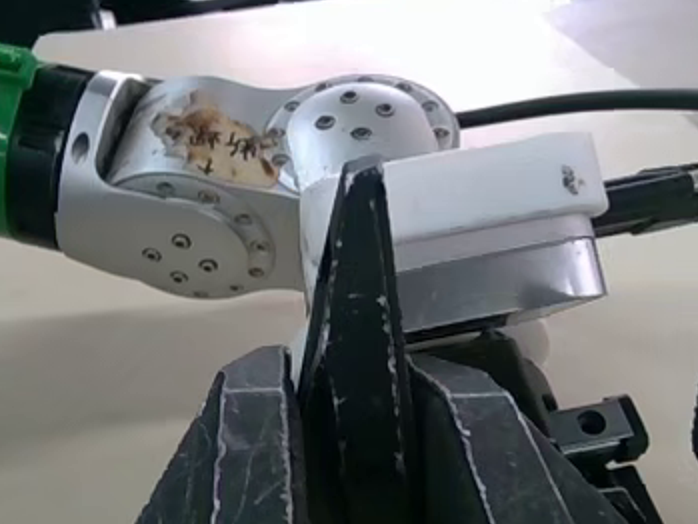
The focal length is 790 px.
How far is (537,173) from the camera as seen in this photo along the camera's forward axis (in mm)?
118

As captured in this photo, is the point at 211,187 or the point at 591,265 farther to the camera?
the point at 211,187

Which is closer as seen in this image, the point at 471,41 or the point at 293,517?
the point at 293,517

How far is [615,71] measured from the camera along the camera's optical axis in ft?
1.643

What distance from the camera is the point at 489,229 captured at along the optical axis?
11.7cm

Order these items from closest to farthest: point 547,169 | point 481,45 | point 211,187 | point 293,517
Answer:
point 293,517 → point 547,169 → point 211,187 → point 481,45

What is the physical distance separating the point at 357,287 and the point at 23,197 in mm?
167

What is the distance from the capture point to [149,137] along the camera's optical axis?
220 mm

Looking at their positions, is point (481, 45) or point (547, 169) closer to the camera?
point (547, 169)

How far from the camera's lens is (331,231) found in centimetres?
8.3

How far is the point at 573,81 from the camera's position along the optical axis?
1.622 ft

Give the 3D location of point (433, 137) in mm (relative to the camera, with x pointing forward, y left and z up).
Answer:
(217, -23, 34)

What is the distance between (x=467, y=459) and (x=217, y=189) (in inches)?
6.24

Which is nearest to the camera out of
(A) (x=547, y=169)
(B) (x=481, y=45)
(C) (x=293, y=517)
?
(C) (x=293, y=517)

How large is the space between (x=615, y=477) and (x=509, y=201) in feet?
0.221

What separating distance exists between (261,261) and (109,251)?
4.5 cm

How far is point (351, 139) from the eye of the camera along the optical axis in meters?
0.209

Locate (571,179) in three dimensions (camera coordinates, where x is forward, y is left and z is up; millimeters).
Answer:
(118, -33, 12)

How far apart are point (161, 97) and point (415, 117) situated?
7.4cm

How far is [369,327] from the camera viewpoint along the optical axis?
0.259ft

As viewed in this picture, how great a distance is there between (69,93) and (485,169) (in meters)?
0.145

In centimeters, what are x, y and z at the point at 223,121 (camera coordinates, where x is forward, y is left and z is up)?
(22.5, 3.6, 4.0)

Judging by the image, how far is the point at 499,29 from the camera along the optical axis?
23.42 inches
